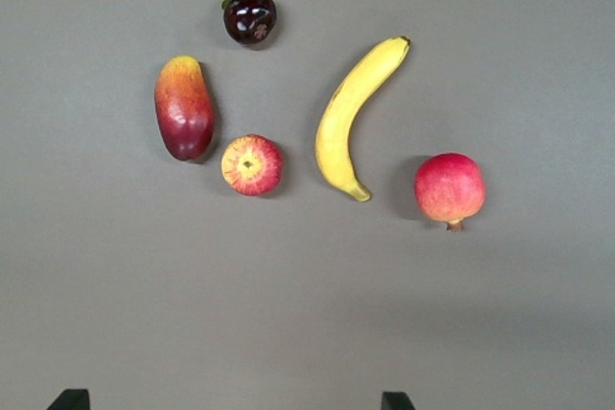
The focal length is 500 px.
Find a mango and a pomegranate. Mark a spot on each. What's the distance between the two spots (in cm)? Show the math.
Mango: at (183, 106), depth ≈ 56.6 cm
Pomegranate: at (448, 187), depth ≈ 52.6 cm
Offset across the image ≈ 30.5 cm
Depth offset = 56.6 - 52.6 = 4.0 cm
Total distance = sqrt(offset across the image^2 + depth offset^2) = sqrt(30.5^2 + 4.0^2) = 30.8 cm
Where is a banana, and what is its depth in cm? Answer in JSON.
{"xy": [340, 119], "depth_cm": 55.9}
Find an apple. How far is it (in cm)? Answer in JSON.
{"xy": [250, 164], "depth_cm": 55.8}
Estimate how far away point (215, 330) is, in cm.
65.4
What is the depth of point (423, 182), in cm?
54.3
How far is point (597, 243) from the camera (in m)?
0.581
